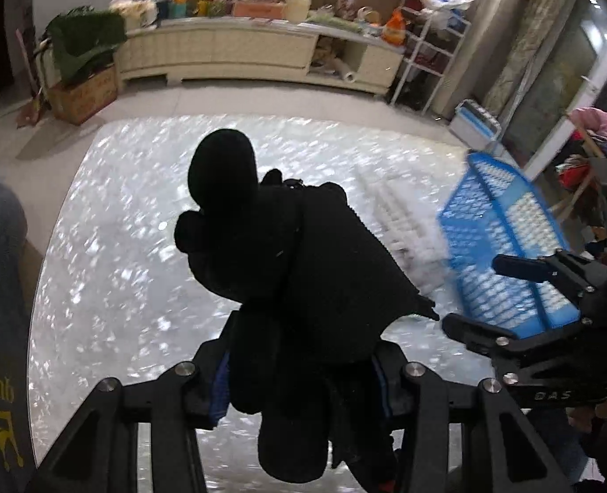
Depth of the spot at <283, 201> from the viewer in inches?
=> 3.3
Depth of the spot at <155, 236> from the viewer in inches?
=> 11.1
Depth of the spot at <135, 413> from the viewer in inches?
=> 2.4
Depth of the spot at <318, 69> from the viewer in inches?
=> 57.7
